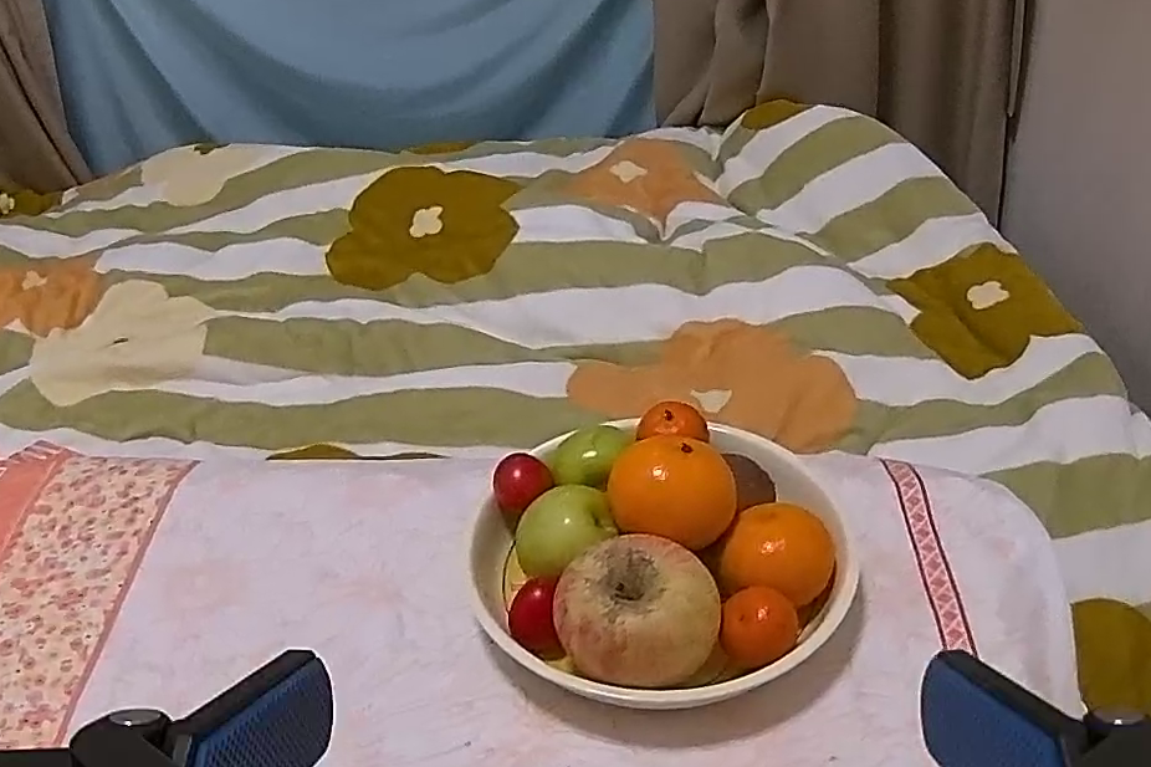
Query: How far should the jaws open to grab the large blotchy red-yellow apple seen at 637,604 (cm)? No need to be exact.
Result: About 7 centimeters across.
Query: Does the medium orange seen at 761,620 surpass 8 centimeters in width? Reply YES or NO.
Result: NO
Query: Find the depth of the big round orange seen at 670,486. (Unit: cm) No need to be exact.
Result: I'd estimate 43 centimeters.
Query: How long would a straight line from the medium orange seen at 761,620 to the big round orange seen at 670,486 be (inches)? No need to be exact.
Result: It comes to 3 inches.
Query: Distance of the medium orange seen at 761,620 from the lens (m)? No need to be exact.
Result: Looks like 0.41 meters.
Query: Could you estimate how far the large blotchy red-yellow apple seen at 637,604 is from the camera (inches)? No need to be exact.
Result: The large blotchy red-yellow apple seen at 637,604 sits about 15 inches away.
